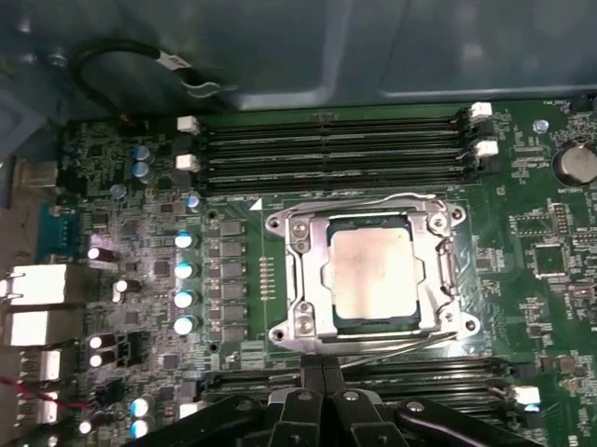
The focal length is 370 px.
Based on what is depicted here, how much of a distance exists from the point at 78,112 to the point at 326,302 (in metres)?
0.160

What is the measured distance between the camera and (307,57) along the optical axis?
0.164m

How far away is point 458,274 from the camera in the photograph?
18.5cm

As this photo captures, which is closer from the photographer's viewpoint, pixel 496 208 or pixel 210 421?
pixel 210 421

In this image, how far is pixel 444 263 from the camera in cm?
18.1

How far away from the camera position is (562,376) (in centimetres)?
17.7

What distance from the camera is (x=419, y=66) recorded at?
0.171 meters

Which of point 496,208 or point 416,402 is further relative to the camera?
point 496,208

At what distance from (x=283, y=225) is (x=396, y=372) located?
3.53 inches

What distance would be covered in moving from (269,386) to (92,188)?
13.6cm

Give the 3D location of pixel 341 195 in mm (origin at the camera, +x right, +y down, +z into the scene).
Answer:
(23, -17, 192)

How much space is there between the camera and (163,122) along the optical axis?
201 millimetres

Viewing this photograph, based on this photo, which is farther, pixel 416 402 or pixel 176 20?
pixel 176 20

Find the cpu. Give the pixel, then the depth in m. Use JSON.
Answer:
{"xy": [375, 277], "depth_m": 0.177}

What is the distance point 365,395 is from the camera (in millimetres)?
112

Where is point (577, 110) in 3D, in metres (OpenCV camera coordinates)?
(0.153, -0.064, 0.200)

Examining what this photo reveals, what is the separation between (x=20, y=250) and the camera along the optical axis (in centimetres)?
16.6

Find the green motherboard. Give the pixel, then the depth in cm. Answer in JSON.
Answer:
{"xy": [521, 233], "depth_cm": 18.9}

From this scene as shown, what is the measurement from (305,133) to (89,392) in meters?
0.167
